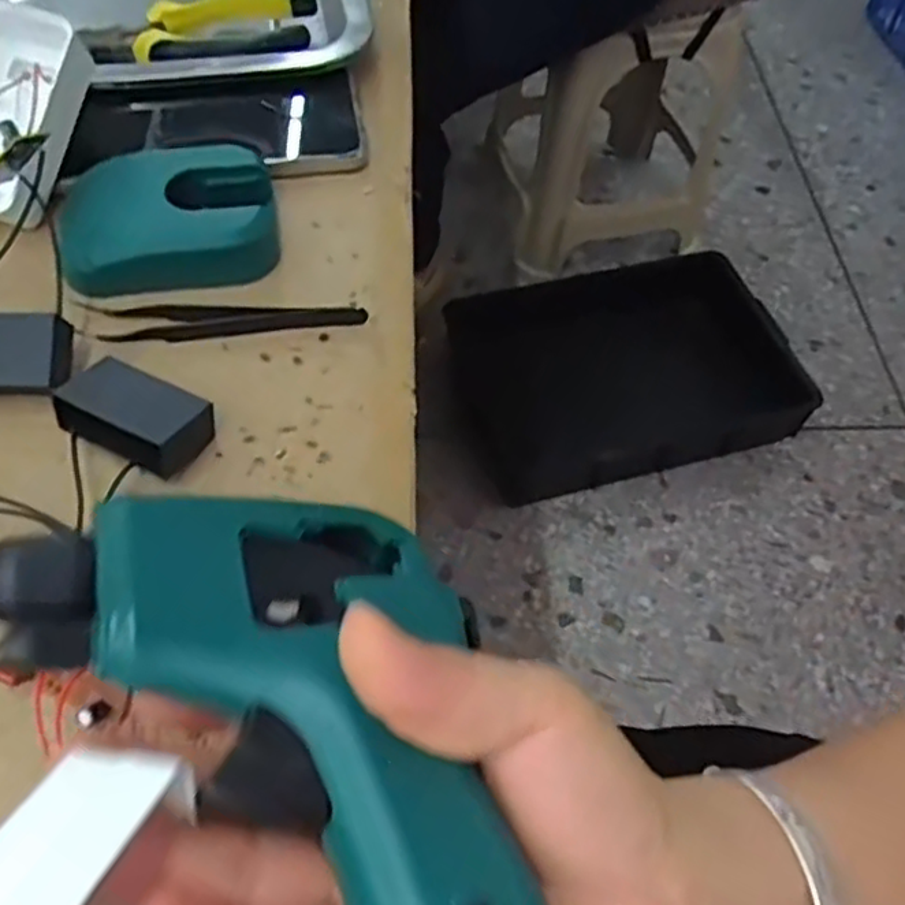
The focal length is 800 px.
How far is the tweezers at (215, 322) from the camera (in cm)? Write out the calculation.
Edges: (101, 313), (368, 313)
Real size across the line of sight ≈ 11.0 cm
Apparent size = 368 − 101 = 267 px
Depth = focal length × real size ÷ apparent size = 800 × 11.0 ÷ 267 = 33.0 cm
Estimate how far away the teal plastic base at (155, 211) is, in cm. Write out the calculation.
Edges: (57, 228), (276, 207)
Real size across the line of sight ≈ 9.7 cm
Apparent size = √((276 − 57)² + (228 − 207)²) = 220 px
Depth = focal length × real size ÷ apparent size = 800 × 9.7 ÷ 220 = 35.3 cm
